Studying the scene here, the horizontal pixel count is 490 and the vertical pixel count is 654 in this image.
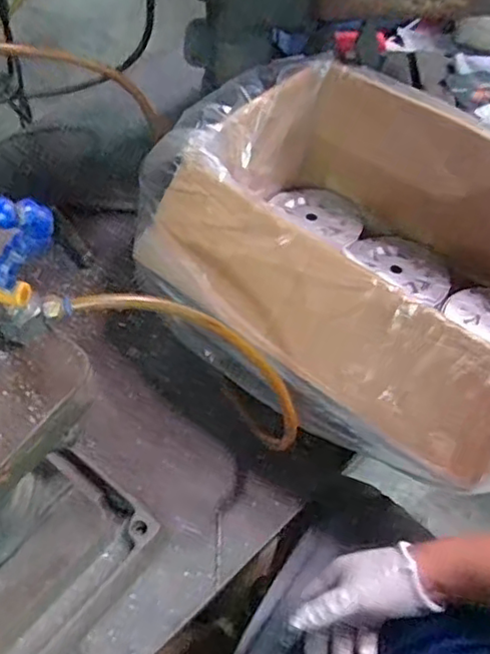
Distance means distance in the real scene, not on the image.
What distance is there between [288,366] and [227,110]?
1.036 ft

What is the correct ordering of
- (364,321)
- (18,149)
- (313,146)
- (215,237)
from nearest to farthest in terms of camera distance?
(364,321)
(215,237)
(313,146)
(18,149)

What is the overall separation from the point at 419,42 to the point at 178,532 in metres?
0.936

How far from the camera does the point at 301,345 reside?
2.039ft

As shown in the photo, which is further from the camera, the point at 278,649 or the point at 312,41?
the point at 312,41

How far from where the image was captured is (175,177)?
698 mm

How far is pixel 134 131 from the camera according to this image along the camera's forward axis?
104.1cm

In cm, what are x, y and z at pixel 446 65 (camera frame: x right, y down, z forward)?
(32.0, -41.8, 106.1)

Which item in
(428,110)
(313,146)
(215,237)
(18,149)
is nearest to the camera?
(215,237)

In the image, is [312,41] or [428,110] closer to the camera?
[428,110]

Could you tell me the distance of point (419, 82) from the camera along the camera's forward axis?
108.4cm

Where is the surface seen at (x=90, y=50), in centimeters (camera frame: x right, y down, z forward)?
(-31.8, -56.6, 130.2)

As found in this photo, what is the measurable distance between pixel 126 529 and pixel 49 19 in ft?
3.348

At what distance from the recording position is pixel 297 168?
86.6 cm

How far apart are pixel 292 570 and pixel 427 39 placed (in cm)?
93.4

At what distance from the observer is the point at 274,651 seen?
604mm

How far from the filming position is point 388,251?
863mm

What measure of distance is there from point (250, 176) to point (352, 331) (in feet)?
1.124

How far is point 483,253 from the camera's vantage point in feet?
2.688

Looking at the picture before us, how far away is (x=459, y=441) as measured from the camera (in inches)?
22.30

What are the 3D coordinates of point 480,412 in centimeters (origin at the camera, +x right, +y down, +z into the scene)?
(20.2, 7.4, 55.7)

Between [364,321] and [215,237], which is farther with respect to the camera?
[215,237]

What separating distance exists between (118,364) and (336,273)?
32.1 cm
